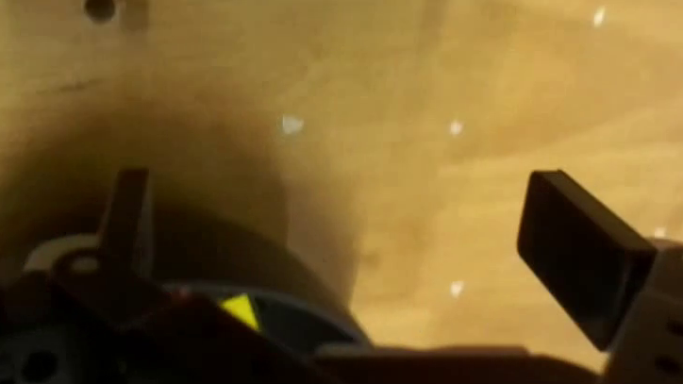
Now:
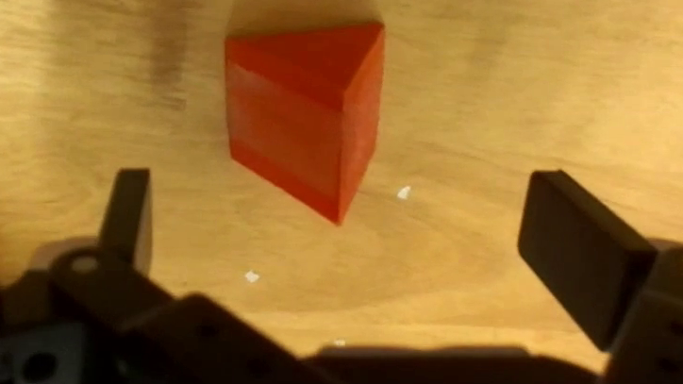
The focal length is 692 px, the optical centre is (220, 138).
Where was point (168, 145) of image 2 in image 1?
[380, 6]
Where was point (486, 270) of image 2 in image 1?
[677, 85]
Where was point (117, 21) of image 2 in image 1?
out of view
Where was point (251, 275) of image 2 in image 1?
[456, 125]
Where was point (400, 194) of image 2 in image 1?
[595, 19]
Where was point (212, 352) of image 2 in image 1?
on the gripper
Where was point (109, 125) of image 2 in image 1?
out of view
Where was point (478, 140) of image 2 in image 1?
out of view
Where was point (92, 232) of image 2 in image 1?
[312, 105]
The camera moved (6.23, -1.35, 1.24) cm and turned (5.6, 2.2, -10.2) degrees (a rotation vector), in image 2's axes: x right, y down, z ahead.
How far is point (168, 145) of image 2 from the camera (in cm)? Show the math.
Match in image 1: (380, 6)
Lens distortion: small
Without the rotation = (380, 6) rotated by (-5.6, -2.2, 10.2) degrees = (365, 103)
Disparity in x = 365 - 168 = 197 px
Pixels from centre = 365 - 220 = 145 px
Depth = (focal length · move right - pixels from centre · move ahead) / disparity = (692 · 6.23 - 145 · 1.24) / 197 = (4311.16 - 179.8) / 197 = 4131.36 / 197 = 21.0 cm
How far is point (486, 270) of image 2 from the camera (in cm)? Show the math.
Match in image 1: (677, 85)
Lens distortion: small
Without the rotation = (677, 85) rotated by (-5.6, -2.2, 10.2) degrees = (637, 231)
Disparity in x = 637 - 486 = 151 px
Pixels from centre = 637 - 220 = 417 px
Depth = (focal length · move right - pixels from centre · move ahead) / disparity = (692 · 6.23 - 417 · 1.24) / 151 = (4311.16 - 517.08) / 151 = 3794.08 / 151 = 25.1 cm
